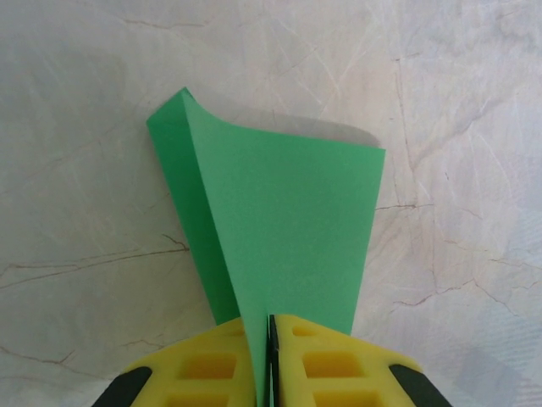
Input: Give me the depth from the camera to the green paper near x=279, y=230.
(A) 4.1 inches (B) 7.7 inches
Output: A
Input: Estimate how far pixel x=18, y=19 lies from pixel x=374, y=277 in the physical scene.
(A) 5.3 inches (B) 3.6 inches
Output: A
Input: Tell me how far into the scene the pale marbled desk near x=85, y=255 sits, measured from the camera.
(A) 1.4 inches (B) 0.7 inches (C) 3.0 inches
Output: C
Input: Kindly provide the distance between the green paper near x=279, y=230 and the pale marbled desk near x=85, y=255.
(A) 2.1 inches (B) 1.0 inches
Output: A
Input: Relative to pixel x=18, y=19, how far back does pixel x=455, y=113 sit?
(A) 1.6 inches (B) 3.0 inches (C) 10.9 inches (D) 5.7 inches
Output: B
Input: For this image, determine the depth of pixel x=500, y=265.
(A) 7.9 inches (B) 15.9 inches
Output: A
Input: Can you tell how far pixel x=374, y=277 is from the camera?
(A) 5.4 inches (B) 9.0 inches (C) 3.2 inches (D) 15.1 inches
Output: A
